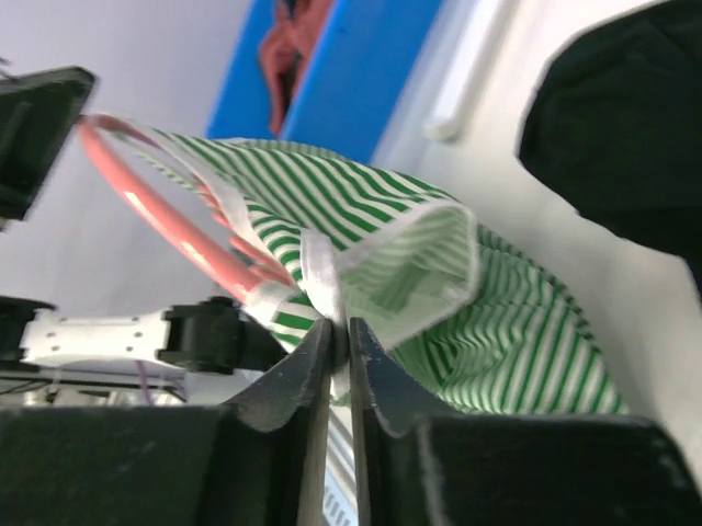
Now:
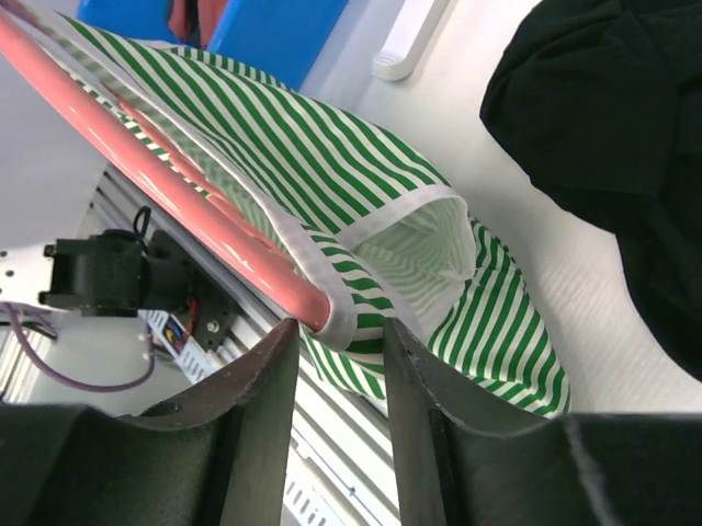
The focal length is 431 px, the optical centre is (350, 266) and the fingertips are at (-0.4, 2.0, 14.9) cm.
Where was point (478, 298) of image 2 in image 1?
[527, 338]
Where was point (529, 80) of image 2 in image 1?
[556, 112]
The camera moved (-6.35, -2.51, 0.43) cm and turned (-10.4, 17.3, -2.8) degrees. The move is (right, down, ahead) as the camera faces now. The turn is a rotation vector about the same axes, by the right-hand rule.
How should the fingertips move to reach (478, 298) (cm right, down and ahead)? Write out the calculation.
Same point in image 1: (527, 338)
Lens distortion: small
Without the rotation = (527, 338) rotated by (10.4, -17.3, 2.8) degrees = (385, 261)
Shift in x = 385 − 478 = -93 px
Pixels from centre = 385 − 350 = 35 px
Depth = (focal length × move right − pixels from centre × move ahead) ÷ shift = (431 × (-6.35) − 35 × 0.43) ÷ (-93) = (-2736.85 − 15.05) ÷ (-93) = -2751.9 ÷ (-93) = 29.6 cm
Right of the camera = (x − centre x) × depth ÷ focal length = (478 − 350) × 29.6 ÷ 431 = 8.8 cm
Down from the camera = (y − centre y) × depth ÷ focal length = (298 − 266) × 29.6 ÷ 431 = 2.2 cm
Offset = (right, down, depth) − fingertips = (8.8, 2.2, 29.6) − (-0.4, 2.0, 14.9) = (9.2, 0.2, 14.7) cm
Between the fingers? no
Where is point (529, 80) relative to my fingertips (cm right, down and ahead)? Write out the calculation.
Same point in image 1: (556, 112)
Lens distortion: small
Without the rotation = (556, 112) rotated by (10.4, -17.3, 2.8) degrees = (431, 44)
Shift in x = 431 − 529 = -98 px
Pixels from centre = 431 − 350 = 81 px
Depth = (focal length × move right − pixels from centre × move ahead) ÷ shift = (431 × (-6.35) − 81 × 0.43) ÷ (-98) = (-2736.85 − 34.83) ÷ (-98) = -2771.68 ÷ (-98) = 28.3 cm
Right of the camera ≈ 11.8 cm
Down from the camera ≈ -12.4 cm
Offset = (right, down, depth) − fingertips = (11.8, -12.4, 28.3) − (-0.4, 2.0, 14.9) = (12.2, -14.4, 13.4) cm
Between the fingers? no
